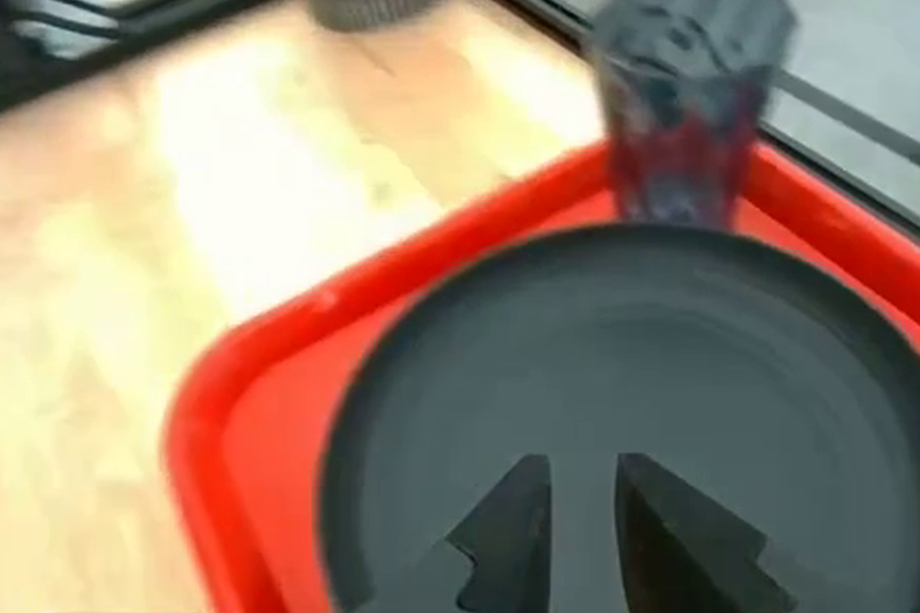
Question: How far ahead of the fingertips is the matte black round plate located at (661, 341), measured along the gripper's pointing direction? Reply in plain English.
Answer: Something like 8.2 in.

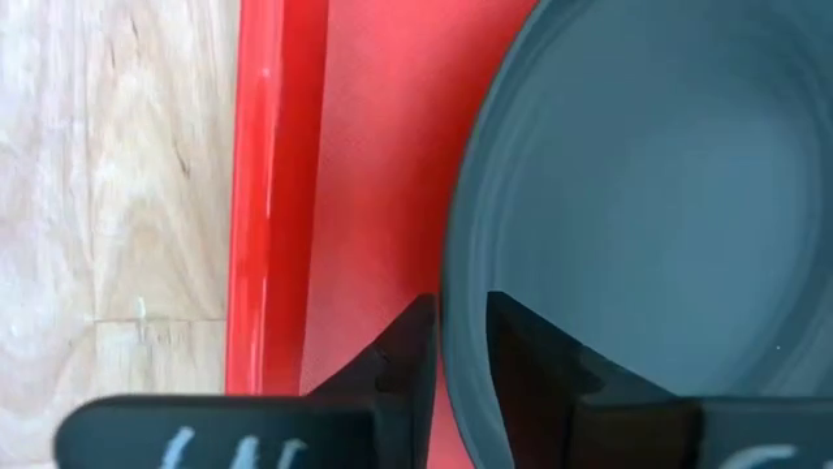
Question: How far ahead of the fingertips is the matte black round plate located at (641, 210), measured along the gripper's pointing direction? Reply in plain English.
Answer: Something like 2.3 in.

